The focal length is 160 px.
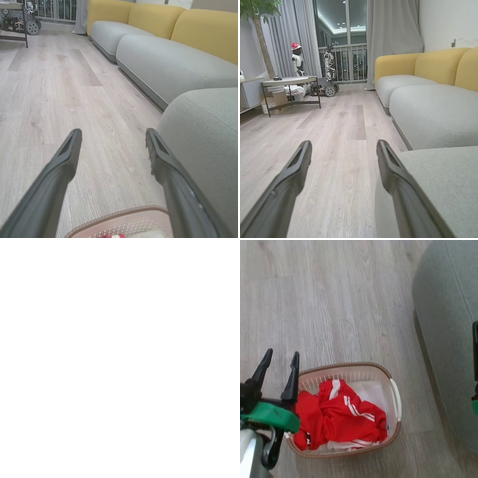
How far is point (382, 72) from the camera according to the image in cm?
270.6

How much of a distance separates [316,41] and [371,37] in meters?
1.138

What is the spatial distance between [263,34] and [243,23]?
1.104ft

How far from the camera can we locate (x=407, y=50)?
3.112 meters

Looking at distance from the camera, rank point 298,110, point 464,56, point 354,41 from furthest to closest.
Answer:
point 354,41 > point 298,110 > point 464,56

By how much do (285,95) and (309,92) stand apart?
1013 millimetres

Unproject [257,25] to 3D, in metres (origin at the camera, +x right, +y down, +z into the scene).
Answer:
(-1.540, -1.420, 2.336)

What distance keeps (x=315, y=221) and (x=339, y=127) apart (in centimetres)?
101.4

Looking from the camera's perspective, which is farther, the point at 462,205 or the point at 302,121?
the point at 302,121

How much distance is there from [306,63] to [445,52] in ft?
8.682

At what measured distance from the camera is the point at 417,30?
3066mm

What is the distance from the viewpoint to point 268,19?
2.984m

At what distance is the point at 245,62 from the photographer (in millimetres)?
2323

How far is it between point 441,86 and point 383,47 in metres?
2.149

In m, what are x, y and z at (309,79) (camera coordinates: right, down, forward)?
(-0.657, -0.527, 2.126)

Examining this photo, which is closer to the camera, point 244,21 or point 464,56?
point 464,56

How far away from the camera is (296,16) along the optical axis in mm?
3137

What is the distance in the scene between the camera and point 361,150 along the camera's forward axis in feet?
3.899

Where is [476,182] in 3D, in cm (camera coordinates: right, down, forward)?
(23.2, 12.7, 34.7)

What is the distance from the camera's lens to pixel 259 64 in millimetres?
2625

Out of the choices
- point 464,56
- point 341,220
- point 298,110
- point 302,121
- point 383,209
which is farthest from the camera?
point 298,110

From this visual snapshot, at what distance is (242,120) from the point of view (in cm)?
201.7
